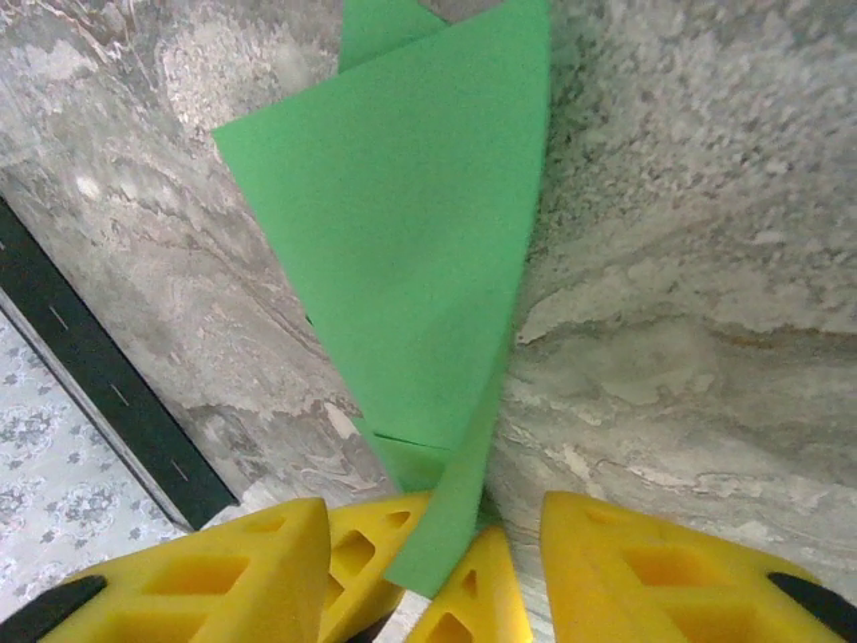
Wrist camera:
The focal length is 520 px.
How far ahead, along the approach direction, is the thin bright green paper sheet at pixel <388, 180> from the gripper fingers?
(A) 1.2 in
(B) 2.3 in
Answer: (A) 1.2 in
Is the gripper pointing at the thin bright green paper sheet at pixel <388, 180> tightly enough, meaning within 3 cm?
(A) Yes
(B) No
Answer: (B) No
